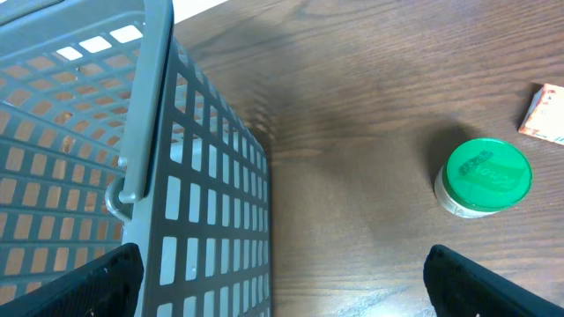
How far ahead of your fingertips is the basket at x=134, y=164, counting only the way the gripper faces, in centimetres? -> 4.3 centimetres.
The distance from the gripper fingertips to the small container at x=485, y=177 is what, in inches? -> I'd put it at 9.3 inches.
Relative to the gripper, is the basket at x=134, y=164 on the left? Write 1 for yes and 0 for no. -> 1
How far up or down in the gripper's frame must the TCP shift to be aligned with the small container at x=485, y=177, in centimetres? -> It's 5.2 centimetres down in the gripper's frame.
